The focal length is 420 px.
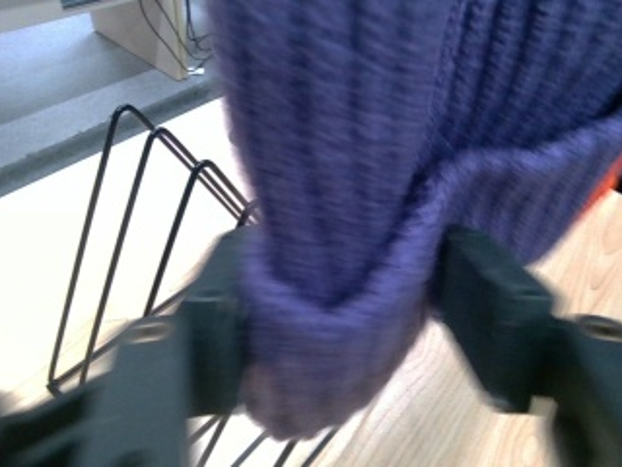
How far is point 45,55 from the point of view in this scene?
1.63 metres

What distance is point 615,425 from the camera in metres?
0.05

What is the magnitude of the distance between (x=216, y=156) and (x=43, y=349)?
0.815 ft

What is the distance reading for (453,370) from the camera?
0.32 meters

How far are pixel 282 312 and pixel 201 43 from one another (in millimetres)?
1879

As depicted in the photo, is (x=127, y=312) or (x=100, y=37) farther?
(x=100, y=37)

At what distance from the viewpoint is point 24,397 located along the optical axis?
10.62 inches

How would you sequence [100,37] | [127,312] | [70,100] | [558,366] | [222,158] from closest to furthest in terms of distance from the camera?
[558,366] < [127,312] < [222,158] < [70,100] < [100,37]

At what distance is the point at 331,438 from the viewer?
0.913ft

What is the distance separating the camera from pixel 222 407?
76 millimetres

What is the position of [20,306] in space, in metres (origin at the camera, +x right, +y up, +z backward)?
(-0.219, -0.055, -0.311)

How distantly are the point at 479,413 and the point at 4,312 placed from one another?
355 millimetres

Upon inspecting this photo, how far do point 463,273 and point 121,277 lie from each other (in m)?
0.32

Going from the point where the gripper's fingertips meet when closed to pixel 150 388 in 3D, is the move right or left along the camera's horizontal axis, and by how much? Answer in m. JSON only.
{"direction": "left", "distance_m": 0.030}

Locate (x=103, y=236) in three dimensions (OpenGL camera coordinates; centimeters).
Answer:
(-18.1, -0.2, -36.5)

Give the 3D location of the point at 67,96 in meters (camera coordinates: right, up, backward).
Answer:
(-0.864, 0.486, -1.467)

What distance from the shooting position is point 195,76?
5.503ft

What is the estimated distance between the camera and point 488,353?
0.08 meters

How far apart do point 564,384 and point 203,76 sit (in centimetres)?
180.6

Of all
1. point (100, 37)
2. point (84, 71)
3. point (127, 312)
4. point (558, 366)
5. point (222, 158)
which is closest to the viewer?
point (558, 366)

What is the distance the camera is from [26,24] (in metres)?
1.13

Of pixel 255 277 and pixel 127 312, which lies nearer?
pixel 255 277

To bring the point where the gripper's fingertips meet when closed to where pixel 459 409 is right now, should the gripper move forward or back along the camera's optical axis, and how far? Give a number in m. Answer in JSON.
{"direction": "forward", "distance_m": 0.190}

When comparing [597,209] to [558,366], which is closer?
[558,366]

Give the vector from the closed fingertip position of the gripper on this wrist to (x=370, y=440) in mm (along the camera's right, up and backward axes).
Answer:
(30, -132, -168)

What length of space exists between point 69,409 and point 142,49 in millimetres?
1921

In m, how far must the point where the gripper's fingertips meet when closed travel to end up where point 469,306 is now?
0.04
